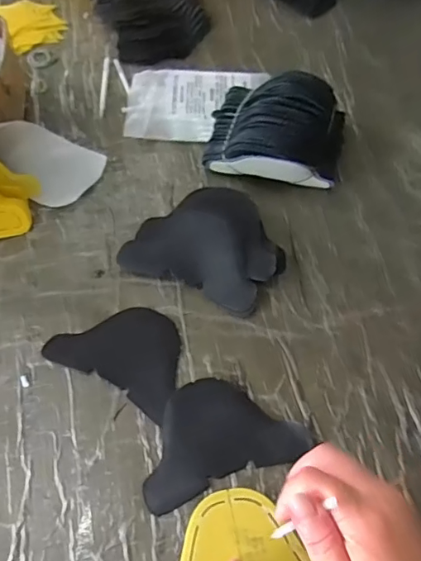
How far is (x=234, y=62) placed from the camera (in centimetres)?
68.8

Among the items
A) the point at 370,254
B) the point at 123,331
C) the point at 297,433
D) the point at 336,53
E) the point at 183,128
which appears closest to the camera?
the point at 297,433

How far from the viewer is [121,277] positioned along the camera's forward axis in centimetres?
49.5

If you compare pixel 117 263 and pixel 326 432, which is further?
pixel 117 263

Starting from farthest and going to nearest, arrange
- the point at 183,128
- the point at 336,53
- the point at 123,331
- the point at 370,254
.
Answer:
the point at 336,53, the point at 183,128, the point at 370,254, the point at 123,331

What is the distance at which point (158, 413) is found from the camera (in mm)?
418

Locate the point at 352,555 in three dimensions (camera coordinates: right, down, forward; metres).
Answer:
(0.073, 0.142, 0.253)

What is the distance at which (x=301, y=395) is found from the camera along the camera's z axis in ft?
1.431

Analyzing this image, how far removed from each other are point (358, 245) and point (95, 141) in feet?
1.041

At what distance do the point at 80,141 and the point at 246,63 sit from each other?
0.838ft

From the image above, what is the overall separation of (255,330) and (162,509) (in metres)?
0.178

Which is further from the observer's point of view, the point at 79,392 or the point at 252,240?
the point at 252,240

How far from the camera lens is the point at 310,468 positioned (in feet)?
0.938

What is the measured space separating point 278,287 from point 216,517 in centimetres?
22.2

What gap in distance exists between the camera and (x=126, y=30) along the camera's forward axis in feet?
2.242

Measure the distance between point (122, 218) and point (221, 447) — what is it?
0.264 meters

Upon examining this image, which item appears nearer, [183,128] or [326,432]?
[326,432]

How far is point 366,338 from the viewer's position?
1.542 ft

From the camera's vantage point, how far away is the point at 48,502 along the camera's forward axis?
375 millimetres

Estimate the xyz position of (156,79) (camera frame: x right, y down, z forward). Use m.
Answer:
(-0.065, -0.238, 0.622)

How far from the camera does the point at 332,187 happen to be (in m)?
0.567

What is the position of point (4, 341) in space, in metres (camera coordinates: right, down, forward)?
(-0.188, 0.056, 0.451)

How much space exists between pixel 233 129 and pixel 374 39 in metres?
0.303
